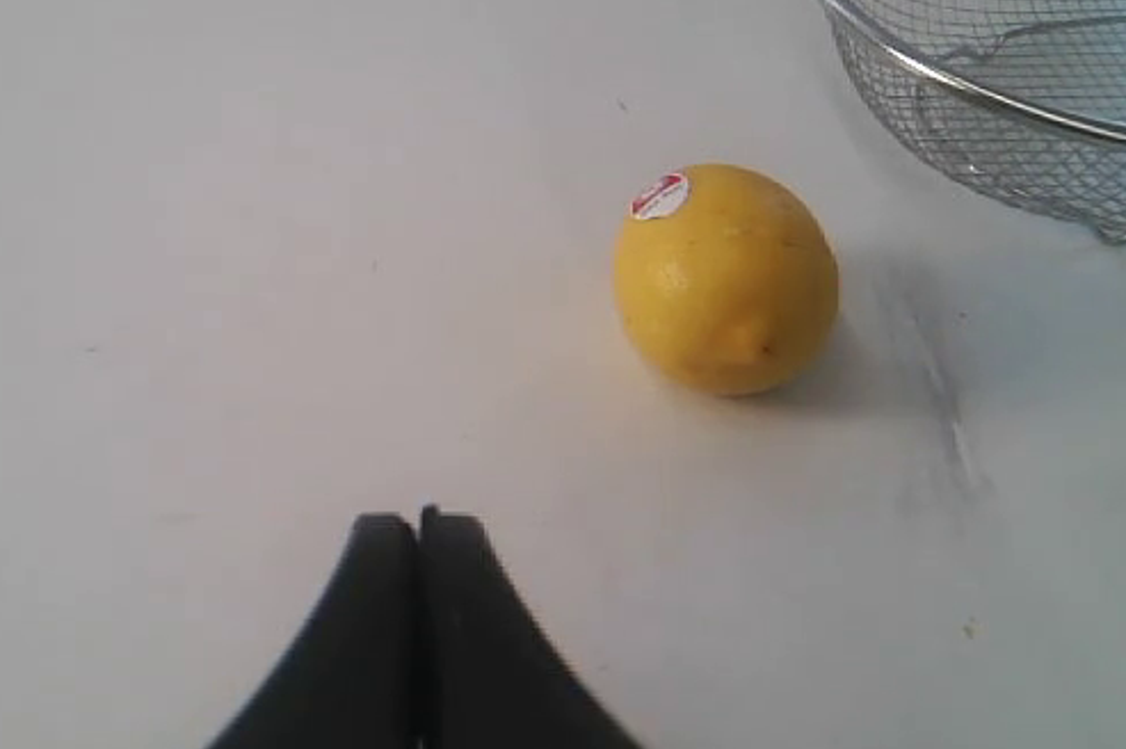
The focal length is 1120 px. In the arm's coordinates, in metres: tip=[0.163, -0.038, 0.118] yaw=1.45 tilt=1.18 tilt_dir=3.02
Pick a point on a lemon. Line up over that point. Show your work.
Lemon: at (727, 279)
Where the gripper would land: below the picture
Offset right in the picture ≈ 0.076 m
Offset up in the picture ≈ 0.131 m
Picture right, in the arm's axes = (cos(yaw), sin(yaw)) = (cos(1.45), sin(1.45)) = (0.121, 0.993)
Picture up, in the arm's axes = (-sin(yaw), cos(yaw)) = (-0.993, 0.121)
Move = offset right * picture right + offset up * picture up = 0.076 * (0.121, 0.993) + 0.131 * (-0.993, 0.121) = (-0.121, 0.091) m
New position = tip + move = (0.163, -0.038) + (-0.121, 0.091) = (0.042, 0.053) m
Distance to move = sqrt((-0.121)^2 + 0.091^2) = 0.151 m
Lined up before the move (within 0.02 m)? 0.151 >= 0.02, so no
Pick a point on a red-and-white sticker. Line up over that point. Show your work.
Red-and-white sticker: at (665, 197)
Where the gripper would land: below the picture
Offset right in the picture ≈ 0.066 m
Offset up in the picture ≈ 0.160 m
Picture right, in the arm's axes = (cos(yaw), sin(yaw)) = (cos(1.45), sin(1.45)) = (0.121, 0.993)
Picture up, in the arm's axes = (-sin(yaw), cos(yaw)) = (-0.993, 0.121)
Move = offset right * picture right + offset up * picture up = 0.066 * (0.121, 0.993) + 0.160 * (-0.993, 0.121) = (-0.151, 0.085) m
New position = tip + move = (0.163, -0.038) + (-0.151, 0.085) = (0.012, 0.047) m
Distance to move = sqrt((-0.151)^2 + 0.085^2) = 0.173 m
Lined up before the move (within 0.02 m)? 0.173 >= 0.02, so no
